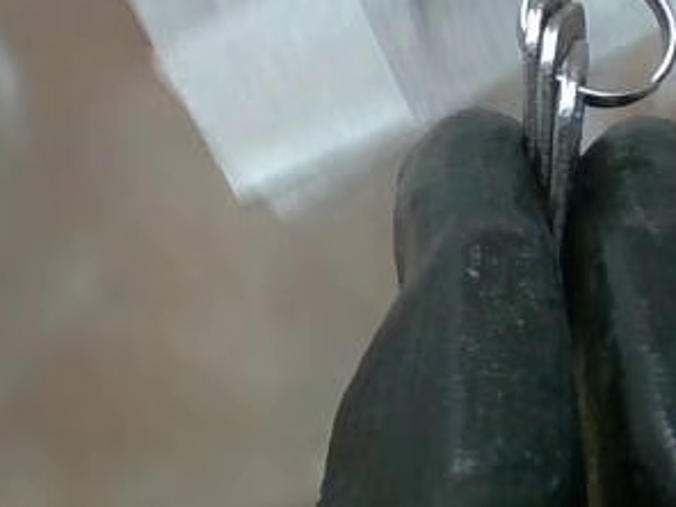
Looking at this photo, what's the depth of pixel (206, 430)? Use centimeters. 16.7 centimeters
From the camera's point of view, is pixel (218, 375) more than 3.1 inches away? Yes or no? yes
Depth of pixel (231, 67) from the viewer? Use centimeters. 15.1 centimeters
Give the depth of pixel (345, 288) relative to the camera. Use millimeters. 168 millimeters
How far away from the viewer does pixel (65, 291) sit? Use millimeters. 154 millimeters
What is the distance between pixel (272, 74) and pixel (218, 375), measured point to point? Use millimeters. 52 millimeters
